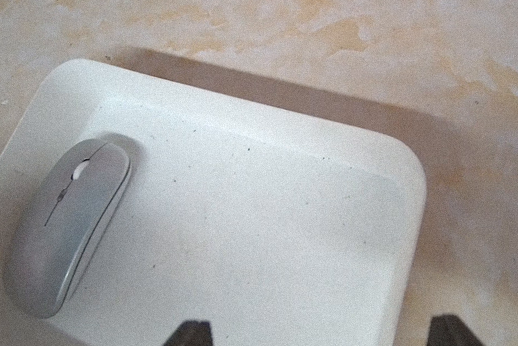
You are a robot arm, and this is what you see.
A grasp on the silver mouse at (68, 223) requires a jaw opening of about 5 centimetres.
